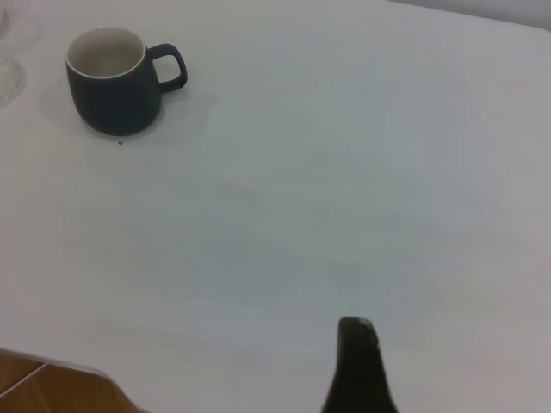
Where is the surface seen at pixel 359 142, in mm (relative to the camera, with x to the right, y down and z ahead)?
(102, -79, 600)

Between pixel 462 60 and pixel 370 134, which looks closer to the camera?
pixel 370 134

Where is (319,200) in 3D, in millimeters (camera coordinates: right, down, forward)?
(52, -12, 558)

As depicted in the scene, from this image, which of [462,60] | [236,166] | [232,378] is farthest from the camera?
[462,60]

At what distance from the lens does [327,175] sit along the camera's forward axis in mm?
575

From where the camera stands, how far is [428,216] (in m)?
0.552

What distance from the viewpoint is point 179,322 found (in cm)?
48.2

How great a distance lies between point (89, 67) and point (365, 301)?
0.378 metres

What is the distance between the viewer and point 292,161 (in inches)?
22.95

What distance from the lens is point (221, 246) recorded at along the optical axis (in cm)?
52.4

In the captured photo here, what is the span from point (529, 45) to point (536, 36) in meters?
0.024

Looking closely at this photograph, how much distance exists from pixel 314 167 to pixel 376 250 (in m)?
0.118

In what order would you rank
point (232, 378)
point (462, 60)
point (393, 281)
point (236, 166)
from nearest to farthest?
point (232, 378) → point (393, 281) → point (236, 166) → point (462, 60)

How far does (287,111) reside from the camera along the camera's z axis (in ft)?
2.036

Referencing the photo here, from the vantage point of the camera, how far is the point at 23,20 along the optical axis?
0.684 meters

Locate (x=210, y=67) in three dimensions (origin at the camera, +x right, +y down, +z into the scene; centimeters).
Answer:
(-7.5, -17.9, 65.3)

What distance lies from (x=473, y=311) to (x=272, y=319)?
0.623 feet

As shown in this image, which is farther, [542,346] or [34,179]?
[34,179]

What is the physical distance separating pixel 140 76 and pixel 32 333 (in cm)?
27.0

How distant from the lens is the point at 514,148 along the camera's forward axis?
1.981ft

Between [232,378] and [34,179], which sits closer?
[232,378]

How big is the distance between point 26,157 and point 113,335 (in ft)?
0.764

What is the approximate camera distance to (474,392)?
0.459 meters
